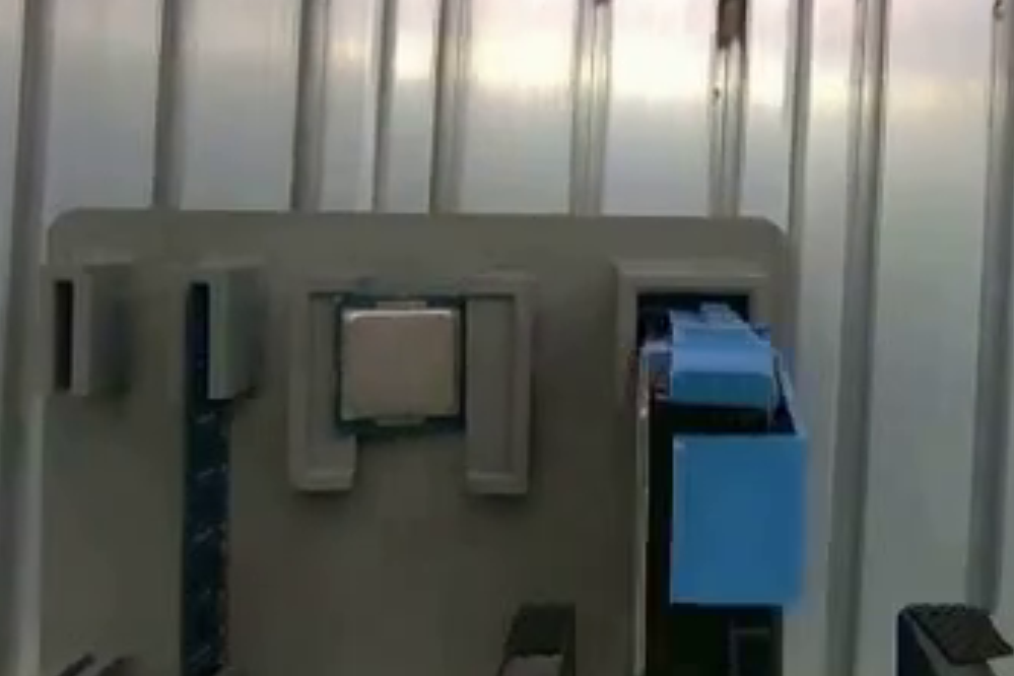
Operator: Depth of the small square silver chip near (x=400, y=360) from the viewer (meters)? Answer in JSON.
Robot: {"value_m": 0.328}
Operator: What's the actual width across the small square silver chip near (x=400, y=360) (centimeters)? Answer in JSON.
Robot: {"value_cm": 3.2}
